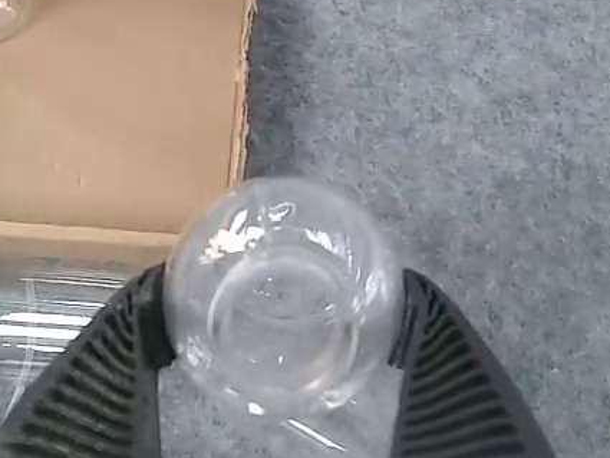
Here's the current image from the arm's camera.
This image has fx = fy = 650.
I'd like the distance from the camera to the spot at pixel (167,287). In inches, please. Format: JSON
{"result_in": 5.0}
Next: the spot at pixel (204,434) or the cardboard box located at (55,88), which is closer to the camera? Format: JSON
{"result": "spot at pixel (204,434)"}
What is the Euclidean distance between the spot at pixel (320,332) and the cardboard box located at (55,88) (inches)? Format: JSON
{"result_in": 9.5}
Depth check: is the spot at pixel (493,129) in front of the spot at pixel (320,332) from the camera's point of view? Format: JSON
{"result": false}
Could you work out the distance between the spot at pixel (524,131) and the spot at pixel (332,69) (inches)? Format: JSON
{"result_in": 4.2}
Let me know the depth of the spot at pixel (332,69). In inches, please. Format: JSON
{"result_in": 13.4}
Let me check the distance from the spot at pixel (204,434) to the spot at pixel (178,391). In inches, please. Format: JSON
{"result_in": 0.8}
